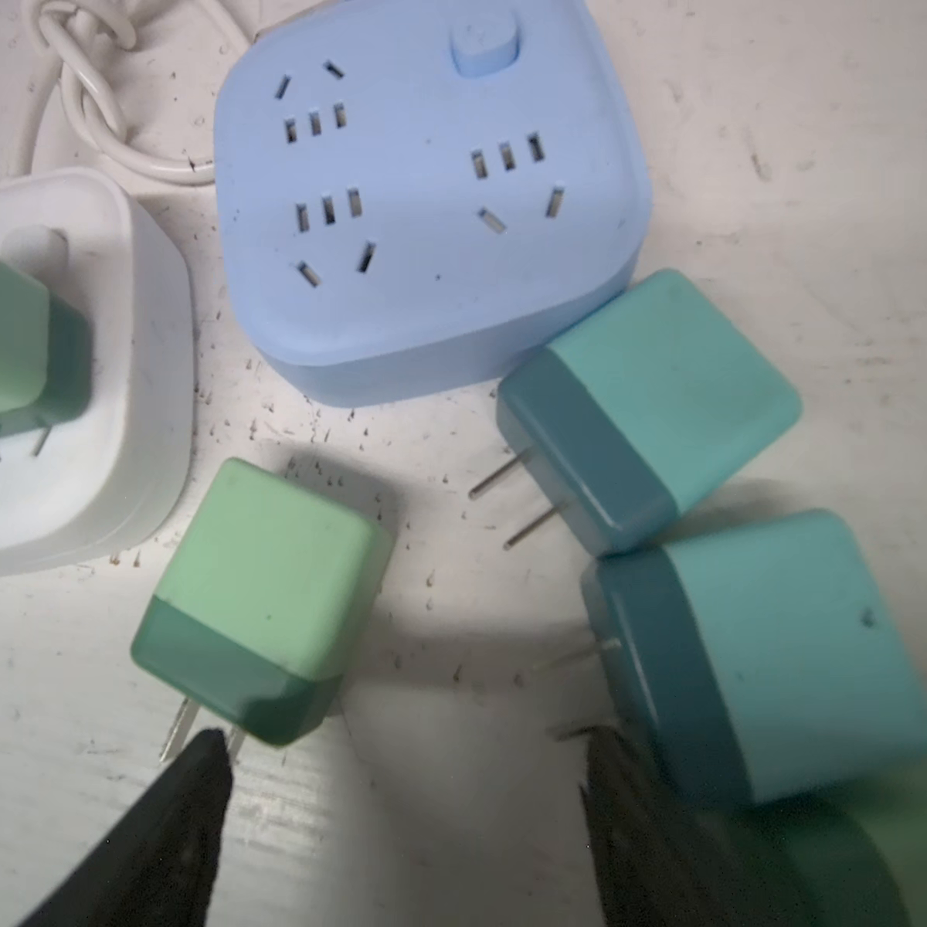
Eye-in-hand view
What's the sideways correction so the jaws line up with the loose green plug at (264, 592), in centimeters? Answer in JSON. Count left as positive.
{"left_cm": 2.7}
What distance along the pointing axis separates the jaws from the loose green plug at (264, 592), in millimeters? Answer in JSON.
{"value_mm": 21}
